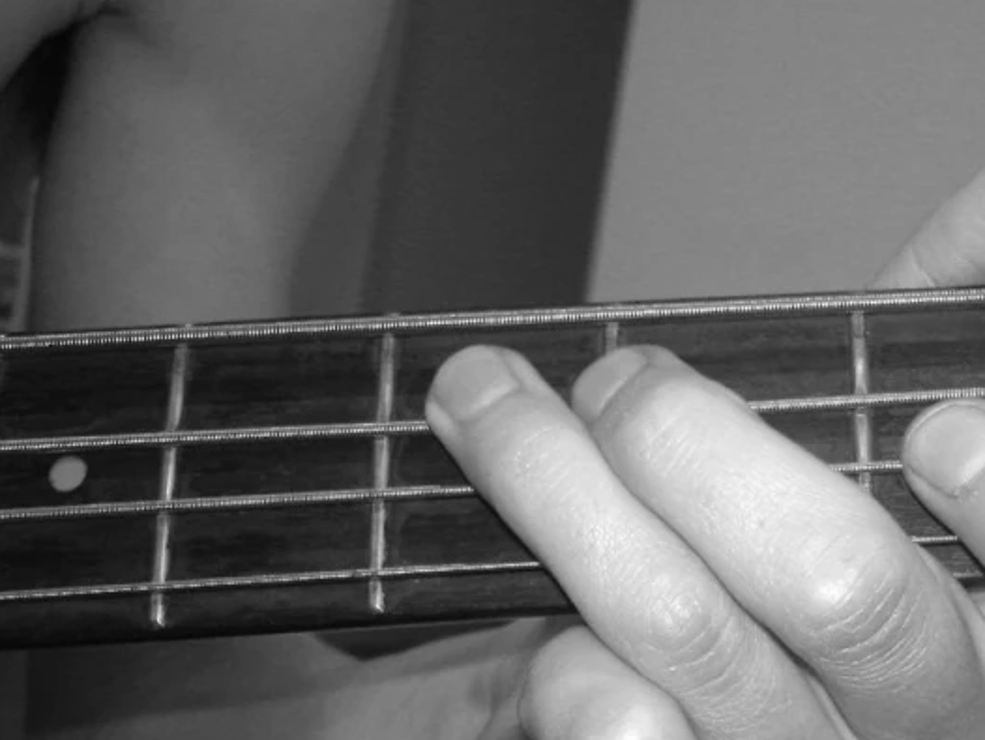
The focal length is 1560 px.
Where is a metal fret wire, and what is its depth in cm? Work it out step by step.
Pixel: (167, 486)
Endpoints: (156, 624), (182, 343)
Apparent size = √((182 - 156)² + (624 - 343)²) = 282 px
True size ≈ 5.3 cm
Depth = focal length · true size / apparent size = 1560 · 5.3 / 282 = 29.3 cm
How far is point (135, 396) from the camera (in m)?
0.30
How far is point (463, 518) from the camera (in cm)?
29.1
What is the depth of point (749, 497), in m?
0.27
